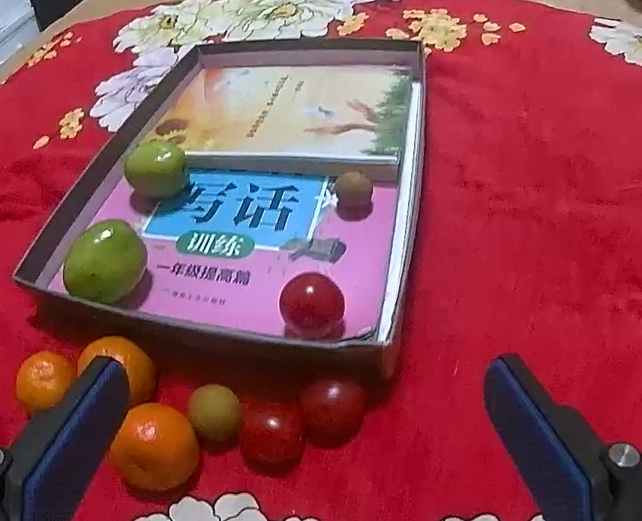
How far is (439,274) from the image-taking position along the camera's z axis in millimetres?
243

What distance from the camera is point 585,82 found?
0.330 meters

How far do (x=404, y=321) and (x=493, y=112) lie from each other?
0.197m

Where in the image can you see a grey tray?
[409, 224]

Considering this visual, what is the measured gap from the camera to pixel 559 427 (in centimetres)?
8.1

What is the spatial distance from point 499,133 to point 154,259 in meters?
0.254

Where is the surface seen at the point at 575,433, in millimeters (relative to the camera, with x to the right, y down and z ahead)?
(51, 36, 78)

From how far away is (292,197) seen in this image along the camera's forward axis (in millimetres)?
296

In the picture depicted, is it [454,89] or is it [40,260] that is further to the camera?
[454,89]

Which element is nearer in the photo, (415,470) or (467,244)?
(415,470)

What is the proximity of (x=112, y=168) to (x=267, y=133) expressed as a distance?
12.4cm

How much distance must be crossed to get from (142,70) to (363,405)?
41.9cm

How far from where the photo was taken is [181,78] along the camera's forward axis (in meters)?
0.402

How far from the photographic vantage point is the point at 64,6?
51.78 inches

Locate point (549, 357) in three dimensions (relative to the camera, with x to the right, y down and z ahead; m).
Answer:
(0.111, 0.049, 0.202)

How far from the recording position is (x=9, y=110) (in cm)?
43.6

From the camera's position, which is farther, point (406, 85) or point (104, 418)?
point (406, 85)

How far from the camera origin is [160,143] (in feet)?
0.963
